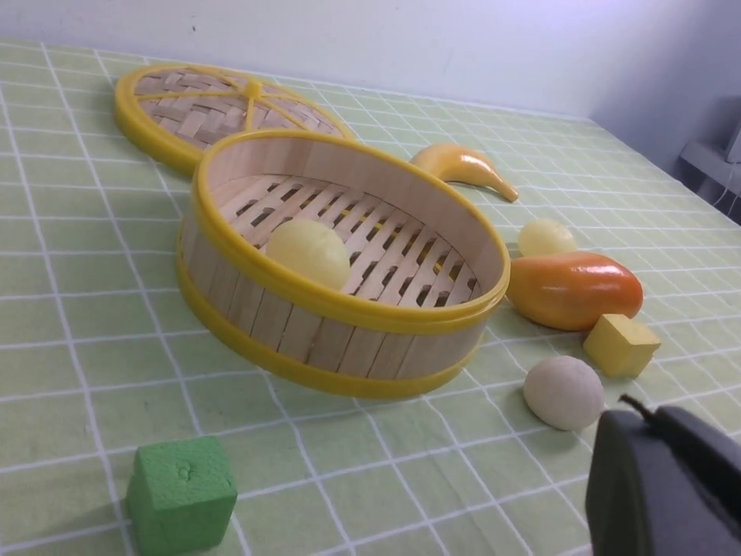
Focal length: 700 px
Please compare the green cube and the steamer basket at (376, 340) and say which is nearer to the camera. the green cube
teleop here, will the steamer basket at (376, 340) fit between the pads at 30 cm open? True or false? true
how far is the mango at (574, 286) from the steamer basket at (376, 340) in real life around 20 cm
